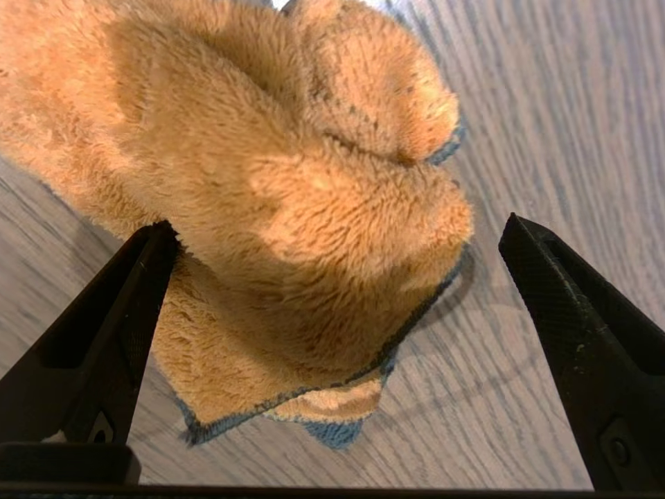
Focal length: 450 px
Question: How far away from the viewer does the spot at (610,96) sit? Use centimetres. Just the number.
Answer: 15.9

Question: Between the spot at (648,29) and the spot at (565,197), what's the distance? Use centimetres. Just the number.
Answer: 5.9

Question: The spot at (152,271) or the spot at (648,29), farther from camera?
Answer: spot at (648,29)

